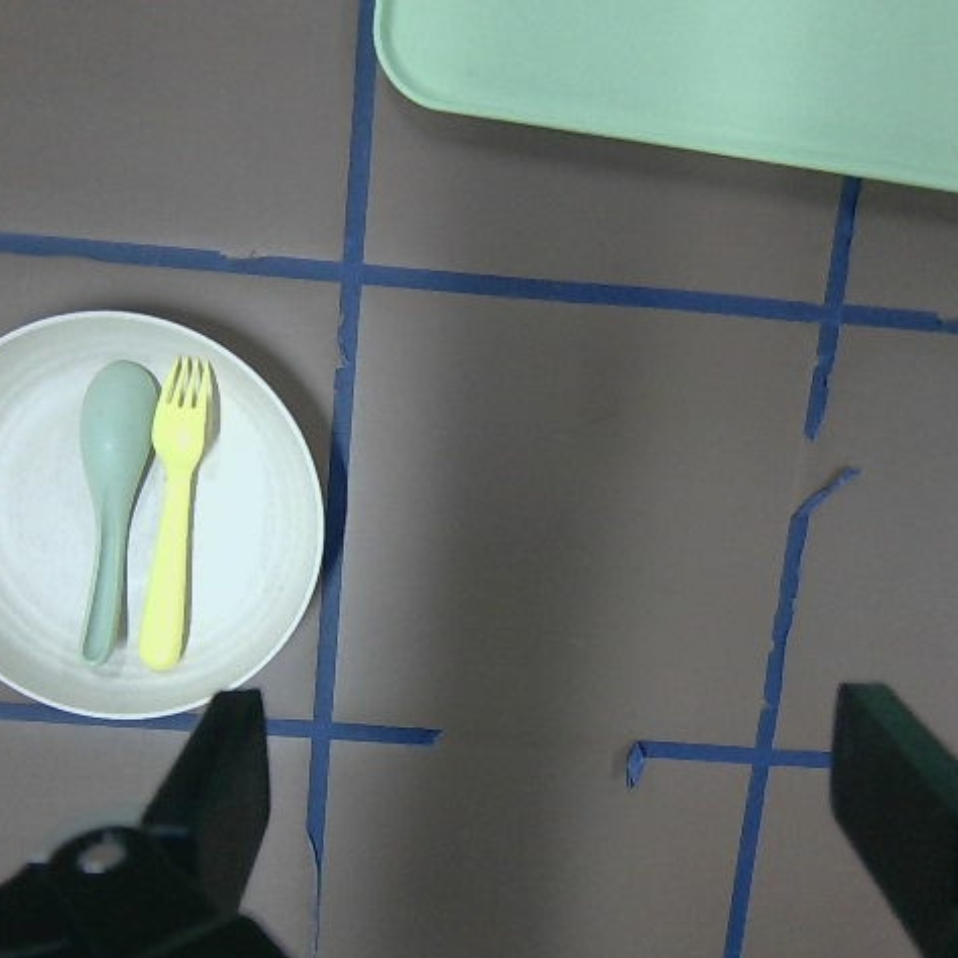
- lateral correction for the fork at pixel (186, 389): left
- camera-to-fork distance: 45.3 centimetres
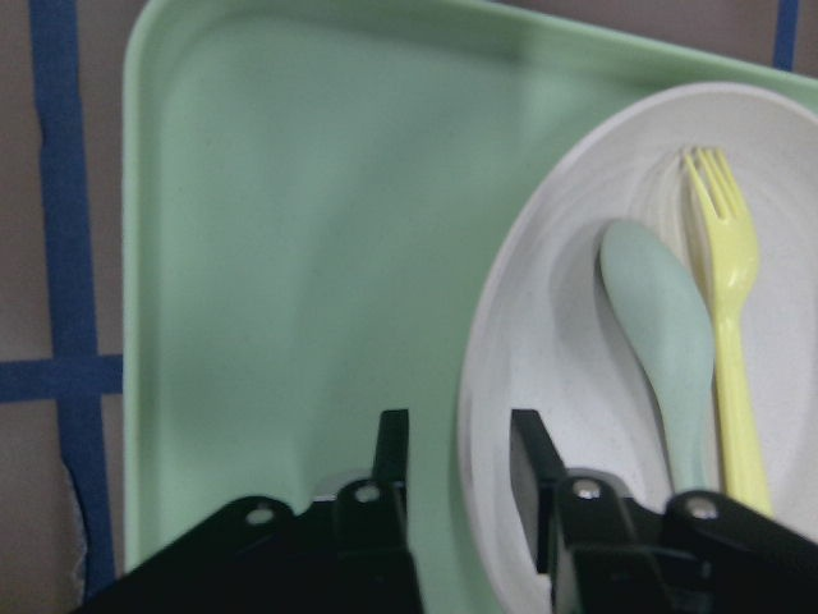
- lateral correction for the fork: right
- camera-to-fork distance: 19.1 centimetres
